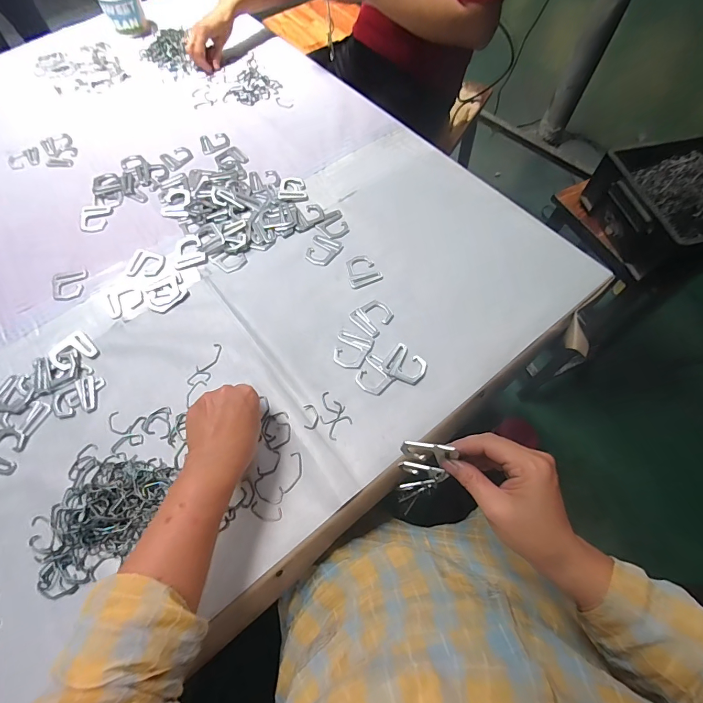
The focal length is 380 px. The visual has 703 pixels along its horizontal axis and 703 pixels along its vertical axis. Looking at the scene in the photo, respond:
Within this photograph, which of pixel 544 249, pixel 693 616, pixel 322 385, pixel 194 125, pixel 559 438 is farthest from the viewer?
pixel 559 438

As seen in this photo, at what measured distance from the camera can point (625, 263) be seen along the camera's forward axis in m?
0.744

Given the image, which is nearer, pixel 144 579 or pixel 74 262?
pixel 144 579

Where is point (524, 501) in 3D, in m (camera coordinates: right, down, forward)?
(0.130, 0.113, 0.289)

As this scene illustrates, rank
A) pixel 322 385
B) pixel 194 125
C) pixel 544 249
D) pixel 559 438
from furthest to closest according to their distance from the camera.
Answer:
1. pixel 559 438
2. pixel 194 125
3. pixel 544 249
4. pixel 322 385

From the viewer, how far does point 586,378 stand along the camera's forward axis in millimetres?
1467

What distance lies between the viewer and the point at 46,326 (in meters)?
0.535

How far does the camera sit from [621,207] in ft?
2.329

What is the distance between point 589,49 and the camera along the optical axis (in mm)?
1432

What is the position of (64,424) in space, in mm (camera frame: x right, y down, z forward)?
(-354, 90, 472)

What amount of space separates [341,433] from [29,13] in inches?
98.33

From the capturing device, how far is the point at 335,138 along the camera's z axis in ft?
2.236

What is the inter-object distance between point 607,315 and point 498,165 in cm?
88.7

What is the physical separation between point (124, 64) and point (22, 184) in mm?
358

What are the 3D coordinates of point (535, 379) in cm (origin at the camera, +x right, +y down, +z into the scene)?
(58.0, 8.8, 120.6)

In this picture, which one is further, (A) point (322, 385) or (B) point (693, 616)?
(A) point (322, 385)

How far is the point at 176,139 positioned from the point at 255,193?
21.3 cm

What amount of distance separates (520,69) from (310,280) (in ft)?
6.054

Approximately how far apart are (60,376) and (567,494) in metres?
1.338

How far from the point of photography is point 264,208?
614mm

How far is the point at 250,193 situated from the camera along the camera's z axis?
0.629 m

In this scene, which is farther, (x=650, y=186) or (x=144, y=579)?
(x=650, y=186)

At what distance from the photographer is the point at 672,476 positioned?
141.3cm
